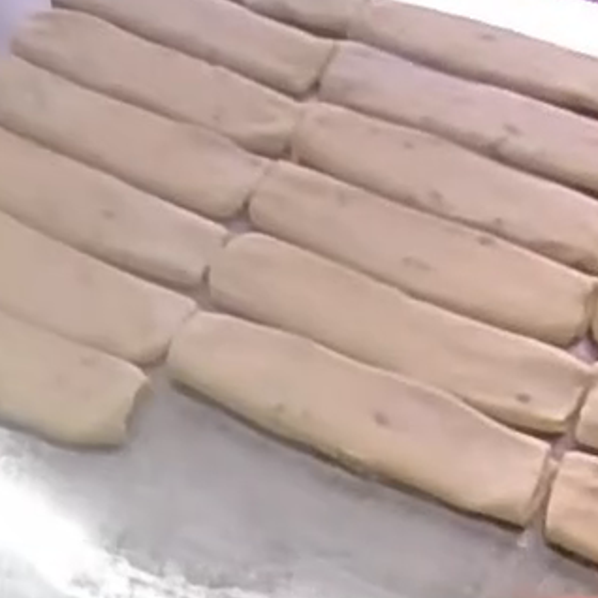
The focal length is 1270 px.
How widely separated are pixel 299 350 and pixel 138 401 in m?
0.087

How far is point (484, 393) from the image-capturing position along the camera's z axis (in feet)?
2.092

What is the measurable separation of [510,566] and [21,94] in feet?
1.318

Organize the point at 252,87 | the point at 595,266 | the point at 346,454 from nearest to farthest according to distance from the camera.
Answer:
1. the point at 346,454
2. the point at 595,266
3. the point at 252,87

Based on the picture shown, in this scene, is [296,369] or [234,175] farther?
[234,175]

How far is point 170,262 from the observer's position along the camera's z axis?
689 millimetres

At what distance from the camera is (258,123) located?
75.2 centimetres

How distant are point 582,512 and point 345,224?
0.676 feet

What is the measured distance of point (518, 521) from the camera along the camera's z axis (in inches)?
23.68

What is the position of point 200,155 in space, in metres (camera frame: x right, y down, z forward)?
(-0.057, -0.083, 0.737)

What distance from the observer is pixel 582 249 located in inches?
27.89

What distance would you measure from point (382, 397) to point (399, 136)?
182mm

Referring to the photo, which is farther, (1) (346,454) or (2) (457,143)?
(2) (457,143)

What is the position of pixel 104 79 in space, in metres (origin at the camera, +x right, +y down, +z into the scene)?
(-0.119, -0.134, 0.773)

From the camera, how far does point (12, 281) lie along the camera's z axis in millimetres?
677

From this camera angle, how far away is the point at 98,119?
752 mm

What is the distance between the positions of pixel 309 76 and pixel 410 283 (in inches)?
6.64

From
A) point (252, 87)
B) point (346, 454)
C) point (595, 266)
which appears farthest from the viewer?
point (252, 87)

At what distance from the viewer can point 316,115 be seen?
0.755m

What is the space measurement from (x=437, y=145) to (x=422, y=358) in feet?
0.485

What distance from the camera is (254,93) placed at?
2.526ft

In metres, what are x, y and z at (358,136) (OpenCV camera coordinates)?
(0.034, -0.094, 0.748)

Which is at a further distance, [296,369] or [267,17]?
[267,17]
